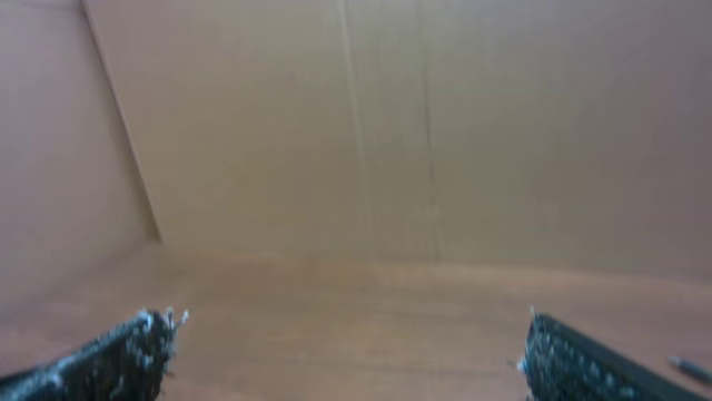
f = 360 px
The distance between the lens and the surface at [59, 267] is 898 millimetres.
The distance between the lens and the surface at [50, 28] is 855 millimetres.
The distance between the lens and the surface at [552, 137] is 564 millimetres.
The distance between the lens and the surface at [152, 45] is 830 millimetres.
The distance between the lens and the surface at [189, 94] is 831 millimetres.
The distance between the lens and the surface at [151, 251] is 1027 millimetres.
